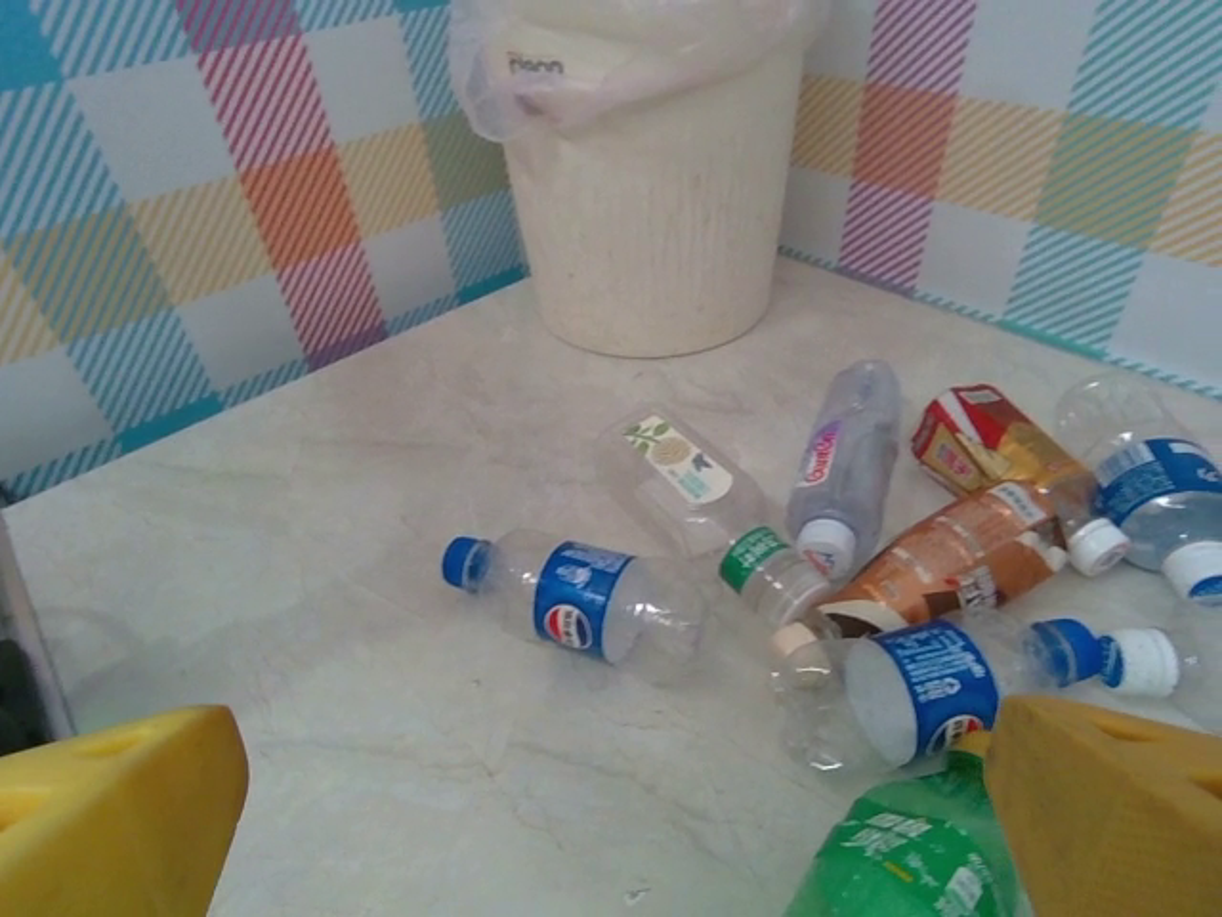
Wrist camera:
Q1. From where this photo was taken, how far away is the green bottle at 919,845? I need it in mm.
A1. 266 mm

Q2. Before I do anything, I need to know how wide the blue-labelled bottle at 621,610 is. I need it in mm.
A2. 53 mm

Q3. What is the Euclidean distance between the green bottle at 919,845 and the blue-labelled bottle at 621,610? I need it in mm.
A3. 161 mm

